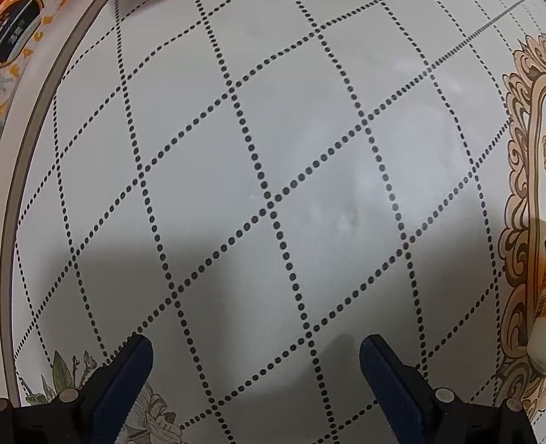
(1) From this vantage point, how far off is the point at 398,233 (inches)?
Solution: Estimated at 6.2 inches.
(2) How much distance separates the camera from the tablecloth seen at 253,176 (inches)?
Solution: Somewhere near 6.7 inches.
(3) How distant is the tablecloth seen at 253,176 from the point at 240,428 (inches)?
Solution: The distance is about 7.3 inches.
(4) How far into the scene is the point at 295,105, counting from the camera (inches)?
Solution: It's about 6.5 inches away.
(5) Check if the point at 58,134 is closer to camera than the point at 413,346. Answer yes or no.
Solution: no
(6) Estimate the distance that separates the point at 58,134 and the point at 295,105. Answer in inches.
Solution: Close to 8.3 inches.
